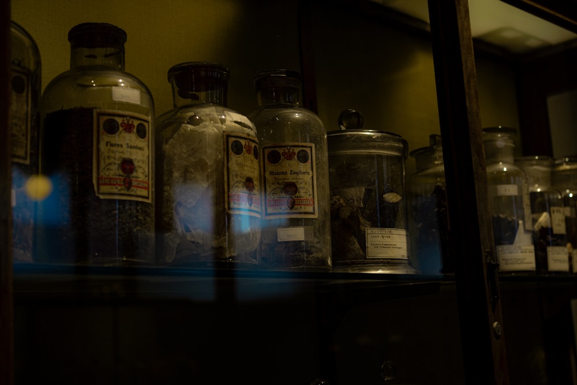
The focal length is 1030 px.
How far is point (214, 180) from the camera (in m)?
1.245
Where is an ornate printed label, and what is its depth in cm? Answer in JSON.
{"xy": [20, 115], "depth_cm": 112.8}
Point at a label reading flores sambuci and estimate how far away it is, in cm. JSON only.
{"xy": [122, 156], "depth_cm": 116.9}
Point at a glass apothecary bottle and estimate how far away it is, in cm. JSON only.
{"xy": [97, 156], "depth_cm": 115.7}
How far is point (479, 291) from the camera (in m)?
1.424
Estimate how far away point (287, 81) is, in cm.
146.8
